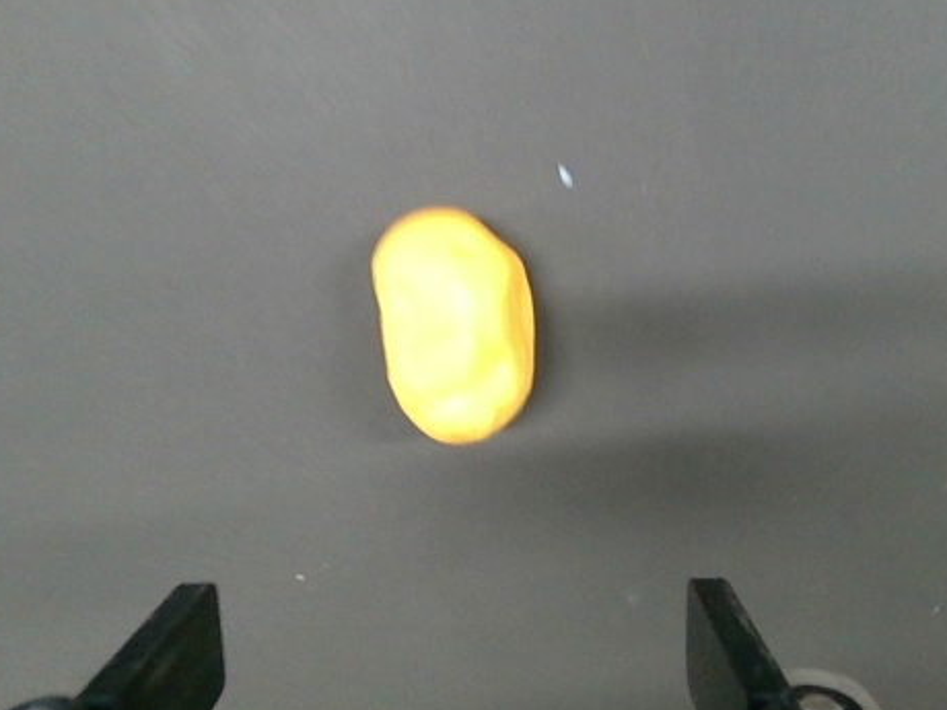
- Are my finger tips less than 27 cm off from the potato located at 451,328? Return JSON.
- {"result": true}
